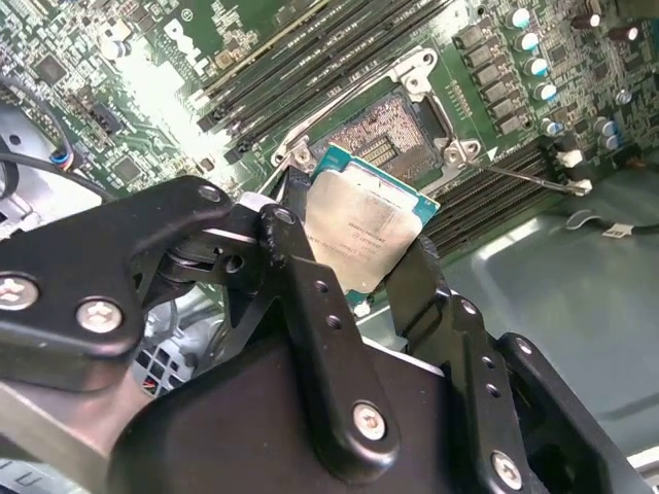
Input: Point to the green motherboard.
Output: (155, 50)
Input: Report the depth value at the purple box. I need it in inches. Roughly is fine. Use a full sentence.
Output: The camera can't see the purple box from here.
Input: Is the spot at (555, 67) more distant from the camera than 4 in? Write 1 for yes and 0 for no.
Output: 1
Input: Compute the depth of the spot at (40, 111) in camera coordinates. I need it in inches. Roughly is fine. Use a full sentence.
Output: The spot at (40, 111) lies at roughly 8 in from the camera.
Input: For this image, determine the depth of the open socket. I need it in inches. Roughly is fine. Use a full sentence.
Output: From where the picture was taken, the open socket is about 9 in away.
